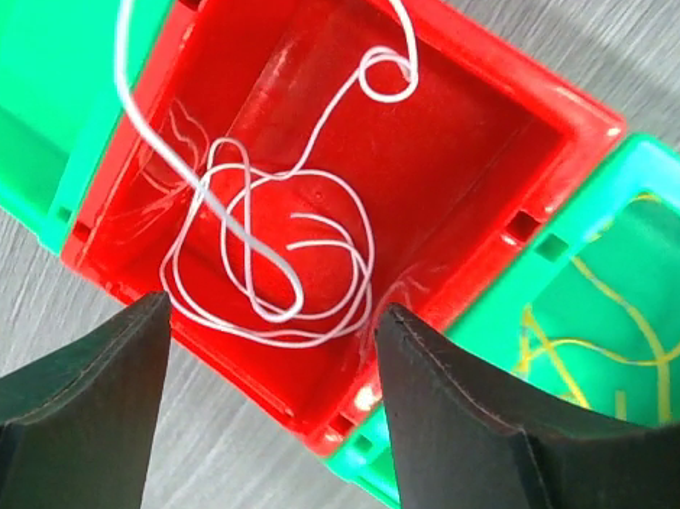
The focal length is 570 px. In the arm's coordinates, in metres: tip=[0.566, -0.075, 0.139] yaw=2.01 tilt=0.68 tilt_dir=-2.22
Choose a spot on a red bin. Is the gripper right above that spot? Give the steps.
Red bin: at (453, 86)
Where the gripper would land: (361, 221)
Offset right in the picture ≈ 0.033 m
Offset up in the picture ≈ 0.057 m
Picture right, in the arm's axes = (cos(yaw), sin(yaw)) = (cos(2.01), sin(2.01)) = (-0.425, 0.905)
Picture up, in the arm's axes = (-sin(yaw), cos(yaw)) = (-0.905, -0.425)
Move = offset right * picture right + offset up * picture up = 0.033 * (-0.425, 0.905) + 0.057 * (-0.905, -0.425) = (-0.066, 0.006) m
New position = tip + move = (0.566, -0.075) + (-0.066, 0.006) = (0.500, -0.069) m
Distance to move = sqrt((-0.066)^2 + 0.006^2) = 0.066 m
Lined up (within 0.02 m)? 0.066 >= 0.02, so no
